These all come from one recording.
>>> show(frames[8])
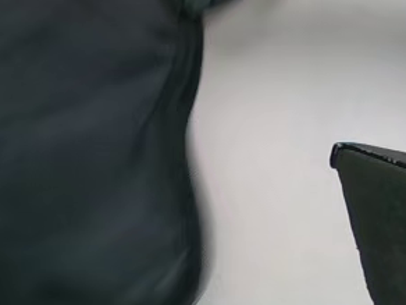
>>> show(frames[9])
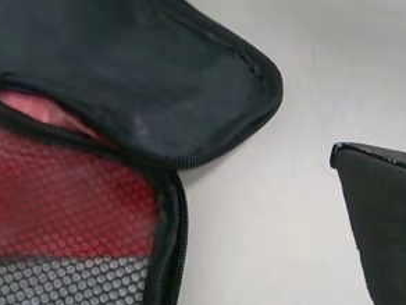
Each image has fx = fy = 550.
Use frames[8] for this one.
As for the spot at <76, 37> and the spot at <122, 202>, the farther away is the spot at <76, 37>.
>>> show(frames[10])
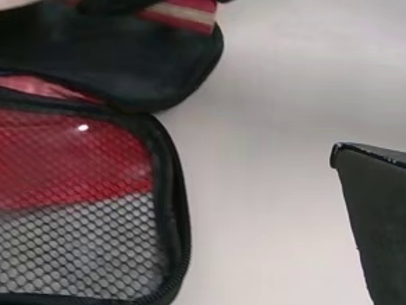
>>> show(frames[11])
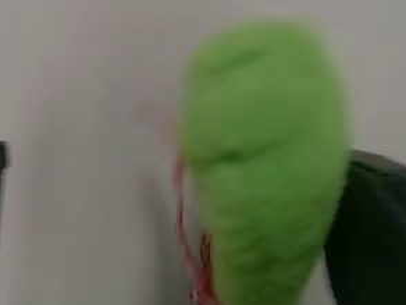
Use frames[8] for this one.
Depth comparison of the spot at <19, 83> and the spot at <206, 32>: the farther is the spot at <206, 32>.
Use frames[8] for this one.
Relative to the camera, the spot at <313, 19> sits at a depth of 349 millimeters.
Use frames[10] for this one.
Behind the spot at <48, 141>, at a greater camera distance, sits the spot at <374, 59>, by 97 millimeters.
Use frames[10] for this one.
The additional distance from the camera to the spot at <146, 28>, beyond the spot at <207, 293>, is 95 millimeters.
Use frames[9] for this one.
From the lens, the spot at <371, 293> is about 99 millimeters away.
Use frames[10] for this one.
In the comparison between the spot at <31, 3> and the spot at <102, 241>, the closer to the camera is the spot at <102, 241>.
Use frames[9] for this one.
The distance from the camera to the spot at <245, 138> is 265 millimeters.
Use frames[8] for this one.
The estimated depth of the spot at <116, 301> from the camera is 214 millimeters.
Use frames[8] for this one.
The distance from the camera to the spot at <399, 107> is 305 millimeters.
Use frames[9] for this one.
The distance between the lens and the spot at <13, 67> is 268 millimeters.
